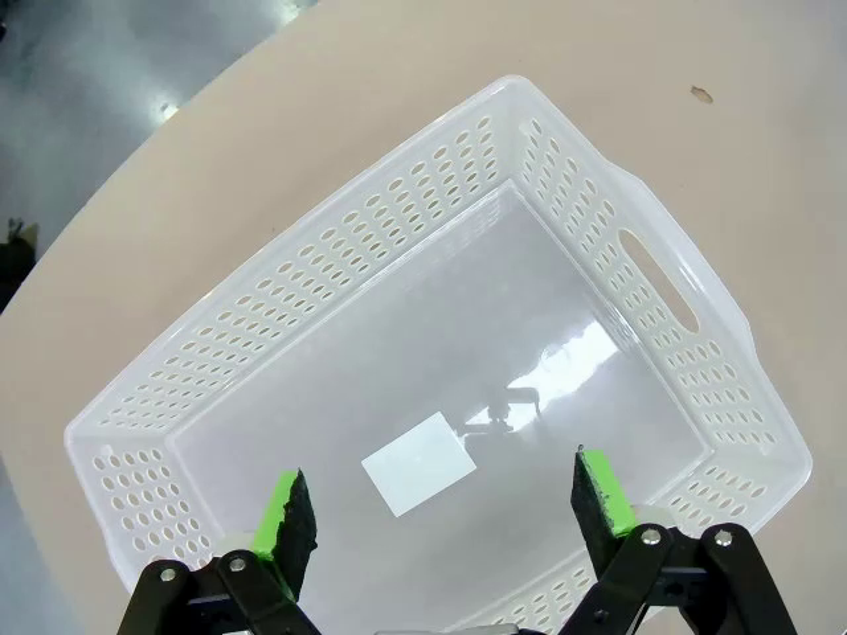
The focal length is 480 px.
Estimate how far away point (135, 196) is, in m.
0.288
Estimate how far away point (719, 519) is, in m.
0.170
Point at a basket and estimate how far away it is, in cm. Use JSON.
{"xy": [332, 253], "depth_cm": 21.4}
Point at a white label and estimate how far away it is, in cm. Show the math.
Position in the image: (420, 463)
Edge pixels: (379, 491), (460, 438)
Span in the image = sqrt((460 - 379)**2 + (491 - 438)**2) = 97 px
Actual span ~ 5.1 cm
Depth = focal length * actual span / span in the image = 480 * 5.1 / 97 = 25.2 cm
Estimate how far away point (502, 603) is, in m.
0.221
